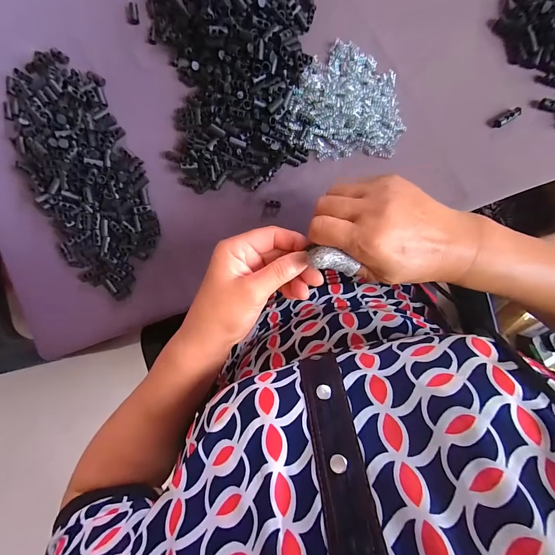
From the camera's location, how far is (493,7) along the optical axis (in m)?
0.309

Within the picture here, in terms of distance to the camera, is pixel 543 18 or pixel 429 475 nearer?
pixel 429 475

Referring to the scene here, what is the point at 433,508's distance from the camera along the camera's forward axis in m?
0.158

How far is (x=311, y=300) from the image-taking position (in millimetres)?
353

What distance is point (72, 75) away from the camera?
1.101 ft

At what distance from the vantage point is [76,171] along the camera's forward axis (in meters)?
0.325

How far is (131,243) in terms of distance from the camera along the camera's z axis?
336 mm

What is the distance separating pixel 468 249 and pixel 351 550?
206 mm

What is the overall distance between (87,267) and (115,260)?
3.7 centimetres

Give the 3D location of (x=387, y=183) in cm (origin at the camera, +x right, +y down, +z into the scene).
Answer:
(8.3, -7.1, 22.6)

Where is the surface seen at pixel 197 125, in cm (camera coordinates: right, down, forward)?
(-8.8, -16.8, 33.1)

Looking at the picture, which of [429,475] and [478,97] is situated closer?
[429,475]

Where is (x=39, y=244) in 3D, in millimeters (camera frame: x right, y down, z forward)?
(-280, -39, 353)

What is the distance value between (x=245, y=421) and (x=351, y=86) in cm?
32.9

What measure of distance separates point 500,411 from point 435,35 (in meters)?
0.362

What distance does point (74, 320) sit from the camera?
0.357 m

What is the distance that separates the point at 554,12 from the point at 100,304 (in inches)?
22.04

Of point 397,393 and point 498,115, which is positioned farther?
point 498,115

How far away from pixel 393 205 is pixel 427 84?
0.199 meters

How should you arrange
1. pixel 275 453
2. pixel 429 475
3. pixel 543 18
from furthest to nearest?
pixel 543 18
pixel 275 453
pixel 429 475

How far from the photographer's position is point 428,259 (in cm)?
22.5

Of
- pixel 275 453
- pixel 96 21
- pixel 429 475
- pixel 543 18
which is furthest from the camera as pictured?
pixel 96 21

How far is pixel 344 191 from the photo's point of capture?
23.8cm
